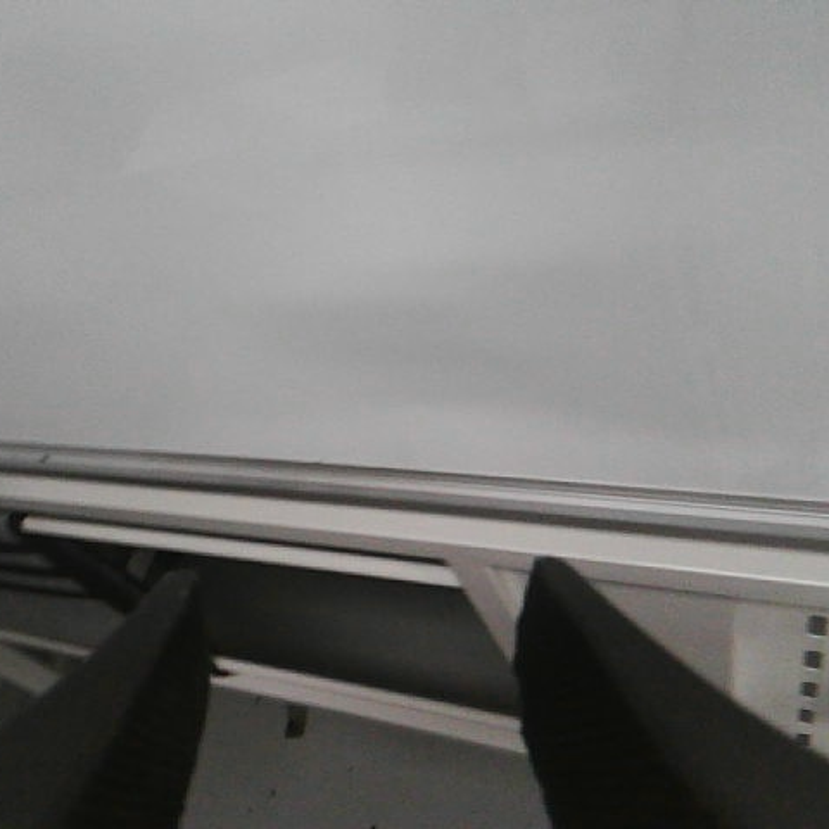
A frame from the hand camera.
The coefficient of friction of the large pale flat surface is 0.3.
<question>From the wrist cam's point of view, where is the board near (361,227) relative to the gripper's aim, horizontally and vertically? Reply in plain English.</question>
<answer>To point right at the board near (361,227), I need to shift 0.0 cm left and 3.3 cm up.</answer>
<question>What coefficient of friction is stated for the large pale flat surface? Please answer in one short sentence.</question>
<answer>The stated coefficient of friction is 0.3.</answer>
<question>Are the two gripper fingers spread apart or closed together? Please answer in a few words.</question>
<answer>Spread apart.</answer>
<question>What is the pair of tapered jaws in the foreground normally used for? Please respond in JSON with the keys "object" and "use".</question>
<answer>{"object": "gripper jaws", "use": "grasping and holding objects"}</answer>
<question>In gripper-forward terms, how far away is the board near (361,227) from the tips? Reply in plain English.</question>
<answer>Counting only the direction the gripper points, the board near (361,227) is ahead of the jaw tips by 13.3 cm.</answer>
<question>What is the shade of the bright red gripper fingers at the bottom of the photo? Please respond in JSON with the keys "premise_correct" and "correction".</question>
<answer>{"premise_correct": false, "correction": "The gripper fingers are not bright red; they are dark, close to black."}</answer>
